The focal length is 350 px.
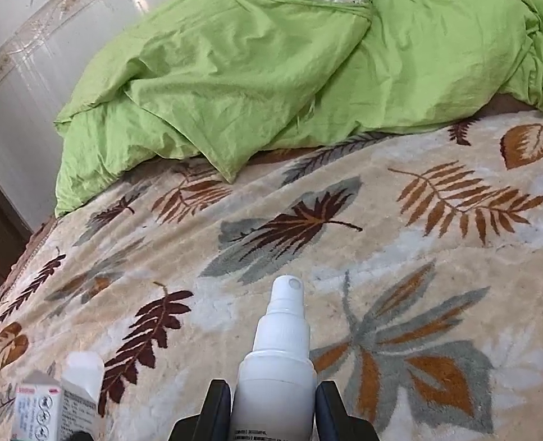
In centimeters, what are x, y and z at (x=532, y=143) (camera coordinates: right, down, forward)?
(33.3, -12.3, 35.0)

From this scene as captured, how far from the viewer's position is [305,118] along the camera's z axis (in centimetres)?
49.4

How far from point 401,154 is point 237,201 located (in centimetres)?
21.3

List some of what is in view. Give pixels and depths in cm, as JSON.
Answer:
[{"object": "white spray bottle", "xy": [273, 405], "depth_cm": 9.9}, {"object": "crumpled green quilt", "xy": [304, 80], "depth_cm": 46.0}, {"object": "leaf-patterned beige blanket", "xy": [445, 260], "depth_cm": 24.4}]

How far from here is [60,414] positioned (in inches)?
5.84

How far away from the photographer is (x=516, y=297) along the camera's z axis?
0.629 feet

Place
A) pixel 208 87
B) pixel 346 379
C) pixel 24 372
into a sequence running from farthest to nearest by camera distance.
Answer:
pixel 208 87, pixel 24 372, pixel 346 379

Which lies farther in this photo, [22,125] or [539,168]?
[22,125]

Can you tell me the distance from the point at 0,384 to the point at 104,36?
828 millimetres

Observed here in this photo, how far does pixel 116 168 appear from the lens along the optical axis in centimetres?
53.9

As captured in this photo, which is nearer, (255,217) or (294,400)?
(294,400)

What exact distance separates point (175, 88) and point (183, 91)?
0.049 feet

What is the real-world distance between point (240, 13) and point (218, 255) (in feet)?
1.319

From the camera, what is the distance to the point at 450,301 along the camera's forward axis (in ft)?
0.695

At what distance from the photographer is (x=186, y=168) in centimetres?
56.5

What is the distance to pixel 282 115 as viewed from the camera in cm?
47.6

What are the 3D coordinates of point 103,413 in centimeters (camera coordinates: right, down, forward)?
(-13.6, 14.6, 21.8)

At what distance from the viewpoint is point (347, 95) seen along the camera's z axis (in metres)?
0.488
